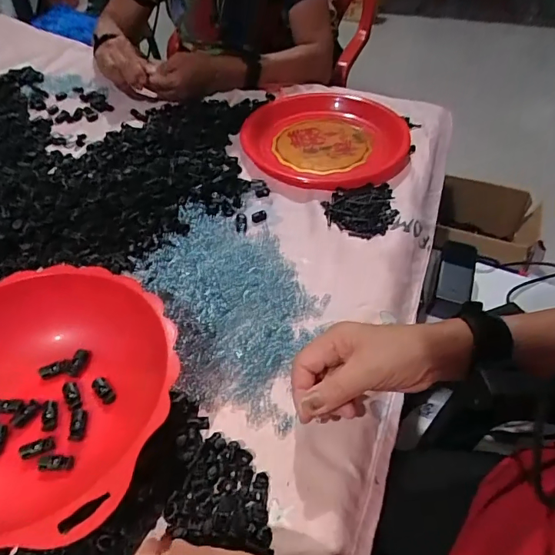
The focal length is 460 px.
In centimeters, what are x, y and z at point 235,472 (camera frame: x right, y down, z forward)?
(-3.5, 16.4, 38.4)

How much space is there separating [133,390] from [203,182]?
316mm

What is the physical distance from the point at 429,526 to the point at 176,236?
41.6 cm

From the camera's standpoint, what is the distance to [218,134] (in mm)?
773

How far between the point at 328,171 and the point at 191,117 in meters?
0.286

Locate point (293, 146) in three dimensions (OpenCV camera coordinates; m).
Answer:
(0.025, -0.211, 0.733)

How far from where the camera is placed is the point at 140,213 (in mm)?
579

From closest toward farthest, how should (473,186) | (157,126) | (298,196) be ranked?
(298,196)
(157,126)
(473,186)

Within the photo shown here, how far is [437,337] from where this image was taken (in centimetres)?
37.7

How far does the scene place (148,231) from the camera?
577 mm

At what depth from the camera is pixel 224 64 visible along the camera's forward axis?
0.854 meters

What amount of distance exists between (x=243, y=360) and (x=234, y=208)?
25.1 cm

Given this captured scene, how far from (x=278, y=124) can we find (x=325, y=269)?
34.3 cm

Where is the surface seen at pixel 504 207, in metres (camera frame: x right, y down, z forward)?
(0.673, -0.208, 1.348)

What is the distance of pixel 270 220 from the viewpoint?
617 millimetres

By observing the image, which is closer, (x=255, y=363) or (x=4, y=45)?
(x=255, y=363)

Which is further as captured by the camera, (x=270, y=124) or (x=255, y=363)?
(x=270, y=124)

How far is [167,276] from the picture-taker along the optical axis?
1.722 ft

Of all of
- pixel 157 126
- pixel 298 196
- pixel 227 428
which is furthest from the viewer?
pixel 157 126

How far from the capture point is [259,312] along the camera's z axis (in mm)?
496

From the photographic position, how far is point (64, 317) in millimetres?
456

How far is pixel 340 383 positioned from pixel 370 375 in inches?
0.95

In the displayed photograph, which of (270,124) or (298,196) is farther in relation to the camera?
(270,124)
